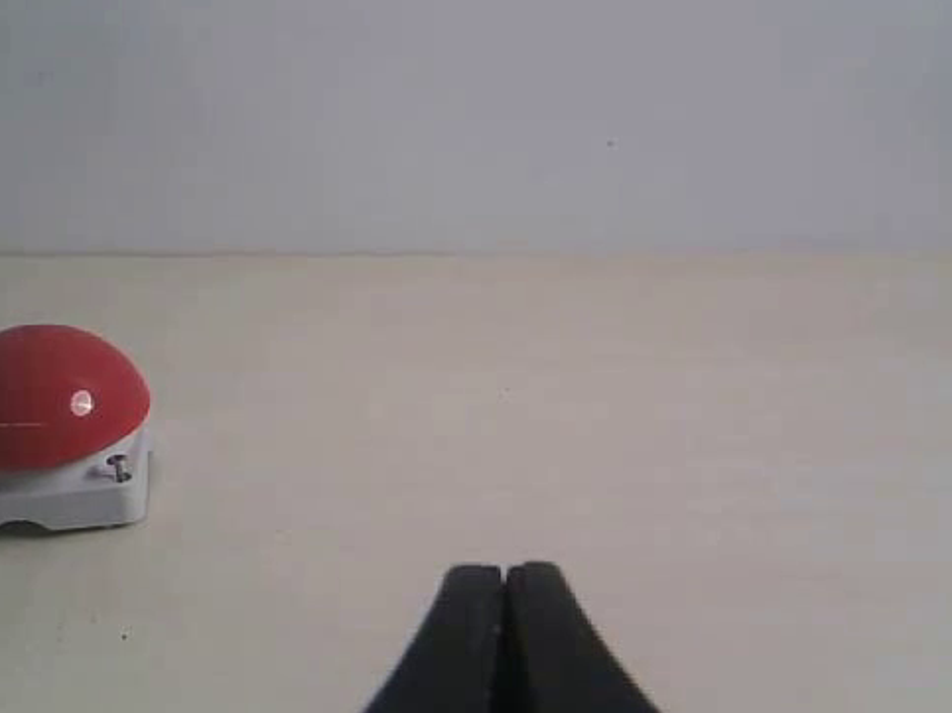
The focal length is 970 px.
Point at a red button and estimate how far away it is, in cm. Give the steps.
Location: (38, 398)
Endpoints: (32, 325), (43, 529)
Span in pixels = sqrt((43 - 32)**2 + (529 - 325)**2) = 204 px
Real span ~ 8.6 cm
Depth = focal length * real span / span in pixels = 970 * 8.6 / 204 = 40.9 cm
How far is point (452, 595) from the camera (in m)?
0.106
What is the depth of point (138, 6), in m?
0.589
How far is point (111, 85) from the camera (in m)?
0.614
